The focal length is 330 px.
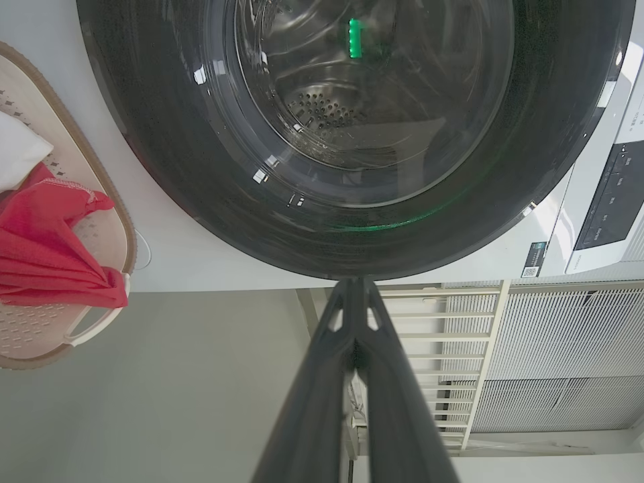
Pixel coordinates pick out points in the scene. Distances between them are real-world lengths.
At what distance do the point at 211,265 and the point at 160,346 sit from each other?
36.5 cm

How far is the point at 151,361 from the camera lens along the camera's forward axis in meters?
0.698

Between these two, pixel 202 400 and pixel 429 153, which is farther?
pixel 202 400

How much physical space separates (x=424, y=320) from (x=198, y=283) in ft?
4.709

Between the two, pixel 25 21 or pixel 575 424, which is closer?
pixel 25 21

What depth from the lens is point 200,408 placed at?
0.871 metres

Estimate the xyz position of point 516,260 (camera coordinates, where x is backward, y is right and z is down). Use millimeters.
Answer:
(-401, 255, 25)

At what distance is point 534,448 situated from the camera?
210.4 cm

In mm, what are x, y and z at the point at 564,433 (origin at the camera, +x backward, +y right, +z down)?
(-2125, 1793, 1422)

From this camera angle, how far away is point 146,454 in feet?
2.216

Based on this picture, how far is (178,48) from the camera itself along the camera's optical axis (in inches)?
13.00

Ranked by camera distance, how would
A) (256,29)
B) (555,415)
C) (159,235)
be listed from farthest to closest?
(555,415)
(159,235)
(256,29)

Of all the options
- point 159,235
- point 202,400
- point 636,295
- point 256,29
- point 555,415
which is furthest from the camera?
point 555,415

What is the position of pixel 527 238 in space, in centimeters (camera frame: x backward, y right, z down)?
(-38.3, 25.7, -0.4)

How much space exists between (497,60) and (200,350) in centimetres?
88.9

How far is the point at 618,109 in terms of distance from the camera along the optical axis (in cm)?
30.7

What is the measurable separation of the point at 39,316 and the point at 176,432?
52.2 cm

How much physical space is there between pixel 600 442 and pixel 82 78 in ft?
10.672

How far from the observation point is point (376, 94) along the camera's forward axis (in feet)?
1.245

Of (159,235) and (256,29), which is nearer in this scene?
(256,29)

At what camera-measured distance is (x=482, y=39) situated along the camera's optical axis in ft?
1.014

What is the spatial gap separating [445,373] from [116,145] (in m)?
1.996

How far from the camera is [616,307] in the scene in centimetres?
154.7
